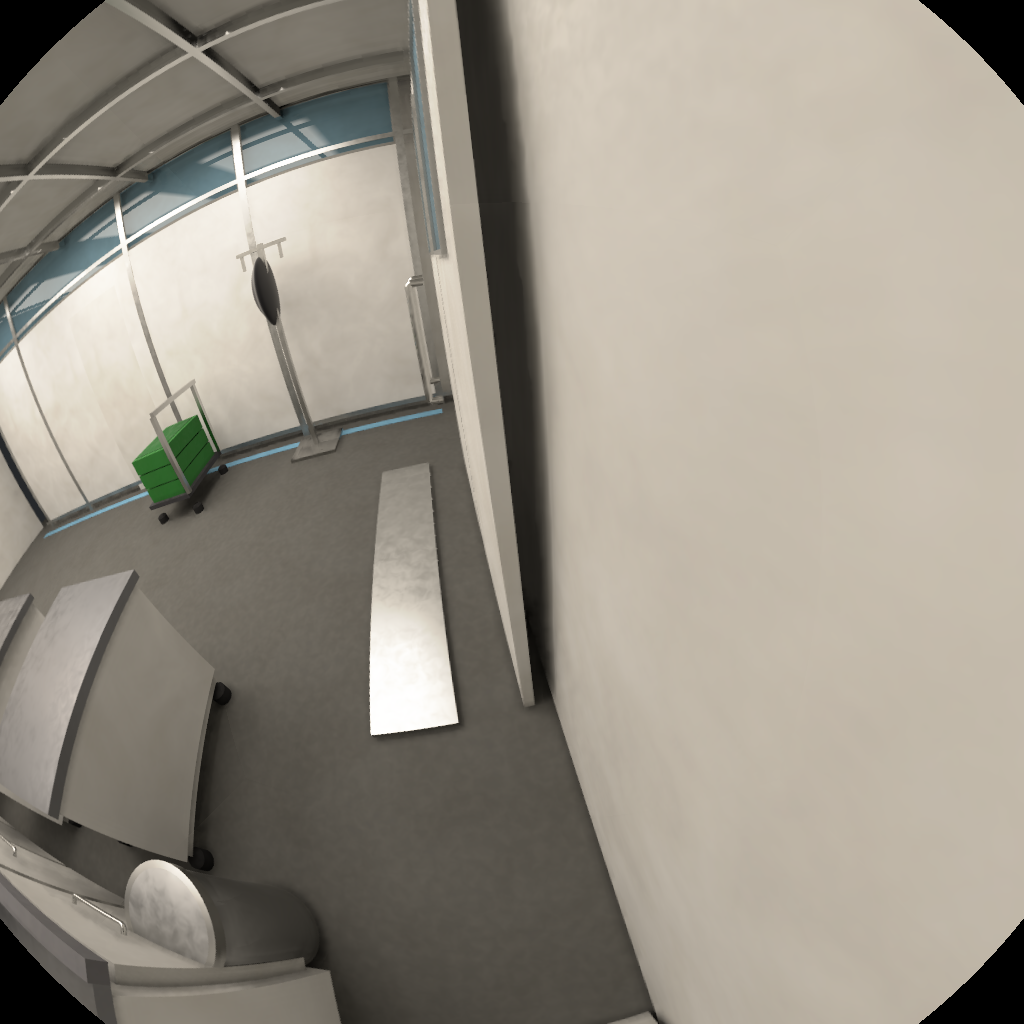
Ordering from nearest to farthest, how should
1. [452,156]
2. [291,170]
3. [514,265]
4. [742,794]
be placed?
[742,794], [452,156], [514,265], [291,170]

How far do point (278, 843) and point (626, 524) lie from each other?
1.64 metres

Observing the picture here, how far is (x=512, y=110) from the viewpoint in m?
0.37

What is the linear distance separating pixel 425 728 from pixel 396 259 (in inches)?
132.04

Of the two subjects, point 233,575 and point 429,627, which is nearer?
point 429,627

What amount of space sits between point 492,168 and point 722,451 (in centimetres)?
76.1

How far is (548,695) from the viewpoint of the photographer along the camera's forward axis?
55.38 inches

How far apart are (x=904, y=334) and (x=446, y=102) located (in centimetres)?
59.7

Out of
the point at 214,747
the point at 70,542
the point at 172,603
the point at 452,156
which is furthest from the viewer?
the point at 70,542

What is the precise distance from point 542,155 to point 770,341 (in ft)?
1.35

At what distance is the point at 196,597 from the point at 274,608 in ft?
2.38

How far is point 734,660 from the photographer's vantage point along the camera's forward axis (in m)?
0.24

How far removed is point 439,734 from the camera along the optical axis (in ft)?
4.28

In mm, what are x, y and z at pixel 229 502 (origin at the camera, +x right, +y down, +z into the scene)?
(-2385, -80, 2737)

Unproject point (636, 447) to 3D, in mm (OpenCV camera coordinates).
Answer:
(116, -60, 350)

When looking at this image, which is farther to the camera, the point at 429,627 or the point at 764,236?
the point at 429,627

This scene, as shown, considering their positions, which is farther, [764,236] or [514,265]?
[514,265]

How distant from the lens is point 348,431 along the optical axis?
3.44 meters

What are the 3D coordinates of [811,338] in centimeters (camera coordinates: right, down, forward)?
(13.6, -7.9, 13.1)

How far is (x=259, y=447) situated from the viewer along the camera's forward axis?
11.508 ft

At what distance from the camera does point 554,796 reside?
1.09 metres

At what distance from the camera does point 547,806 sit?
106.4cm

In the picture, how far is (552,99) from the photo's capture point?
10.28 inches
